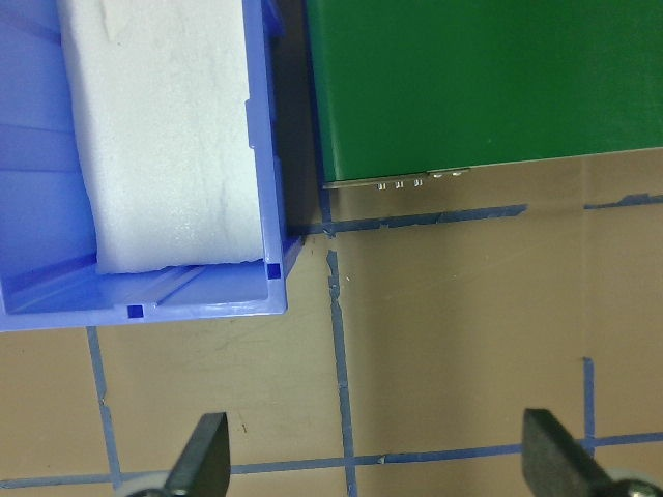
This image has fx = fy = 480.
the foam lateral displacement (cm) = left 16.1
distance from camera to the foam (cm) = 39.8
